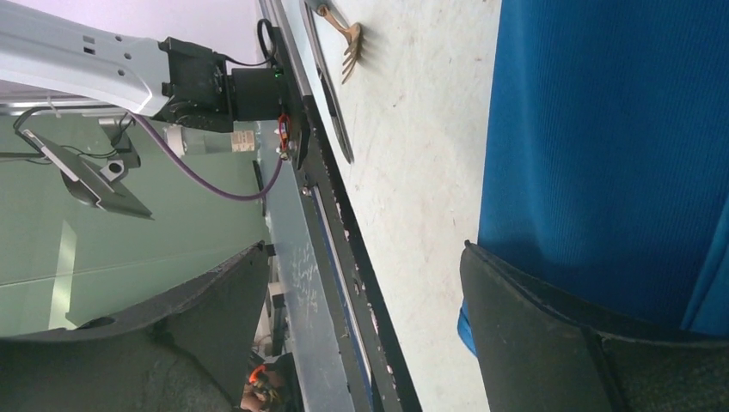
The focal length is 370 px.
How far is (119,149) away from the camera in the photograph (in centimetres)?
83.8

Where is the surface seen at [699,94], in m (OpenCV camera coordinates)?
(0.067, -0.023, 0.075)

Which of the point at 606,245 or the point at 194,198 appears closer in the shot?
the point at 606,245

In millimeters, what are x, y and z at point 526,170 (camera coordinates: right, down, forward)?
(49, -11, 115)

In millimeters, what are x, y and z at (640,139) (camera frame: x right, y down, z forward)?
(64, -16, 86)

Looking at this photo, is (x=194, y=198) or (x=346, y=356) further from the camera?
(x=194, y=198)

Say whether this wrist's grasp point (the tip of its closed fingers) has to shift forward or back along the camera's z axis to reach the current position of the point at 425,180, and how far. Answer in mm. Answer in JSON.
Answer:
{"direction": "forward", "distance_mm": 36}

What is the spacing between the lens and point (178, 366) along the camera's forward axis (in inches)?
2.98

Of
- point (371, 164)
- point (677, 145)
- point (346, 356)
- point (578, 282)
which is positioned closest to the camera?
point (677, 145)

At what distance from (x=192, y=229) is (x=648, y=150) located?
1608mm

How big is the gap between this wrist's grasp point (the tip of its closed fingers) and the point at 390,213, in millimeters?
83

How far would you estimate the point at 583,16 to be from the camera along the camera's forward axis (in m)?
0.091

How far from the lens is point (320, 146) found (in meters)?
0.366

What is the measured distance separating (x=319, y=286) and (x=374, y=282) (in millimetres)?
173

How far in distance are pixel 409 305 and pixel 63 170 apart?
0.758 m

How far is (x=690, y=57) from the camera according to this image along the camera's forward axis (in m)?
0.075

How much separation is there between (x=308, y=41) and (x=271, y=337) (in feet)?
2.558

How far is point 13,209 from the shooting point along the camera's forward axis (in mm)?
1332

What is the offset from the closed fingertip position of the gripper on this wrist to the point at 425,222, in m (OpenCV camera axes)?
(0.031, -0.008, 0.042)

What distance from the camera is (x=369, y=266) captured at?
0.284 m

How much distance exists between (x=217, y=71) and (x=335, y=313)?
0.297 m

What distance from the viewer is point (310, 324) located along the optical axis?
527 millimetres

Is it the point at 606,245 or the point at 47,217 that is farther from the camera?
the point at 47,217

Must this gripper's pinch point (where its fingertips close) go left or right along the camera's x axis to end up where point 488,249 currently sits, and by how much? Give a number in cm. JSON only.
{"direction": "right", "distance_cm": 4.7}

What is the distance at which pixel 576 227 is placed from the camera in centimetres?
10.2

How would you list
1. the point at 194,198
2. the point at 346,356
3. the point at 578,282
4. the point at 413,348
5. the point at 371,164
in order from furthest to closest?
1. the point at 194,198
2. the point at 346,356
3. the point at 371,164
4. the point at 413,348
5. the point at 578,282

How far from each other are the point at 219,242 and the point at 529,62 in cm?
161.4
